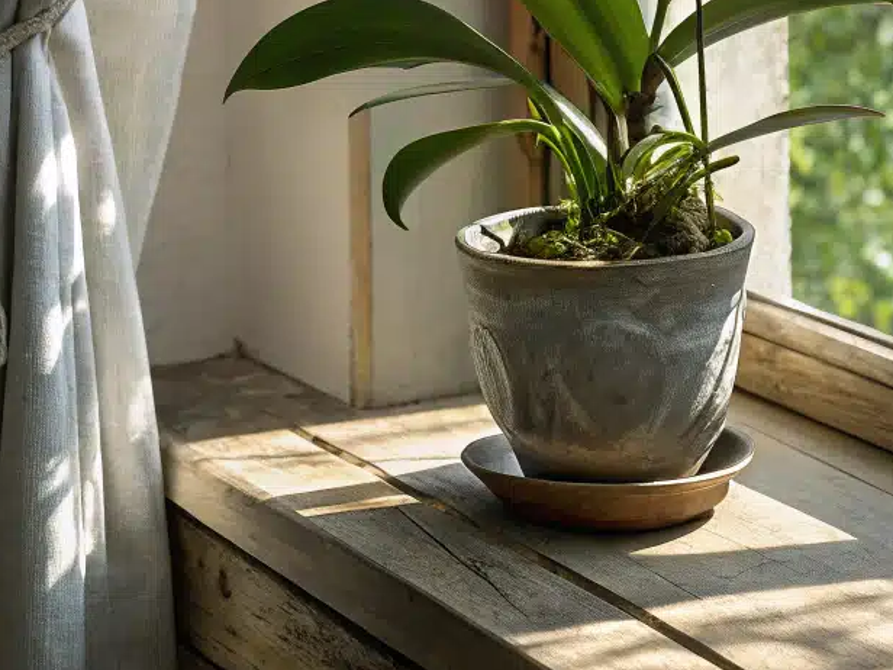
(1) Does the gray ceramic pot measure wider than 0.6 ft across? Return a boolean.
Solution: False
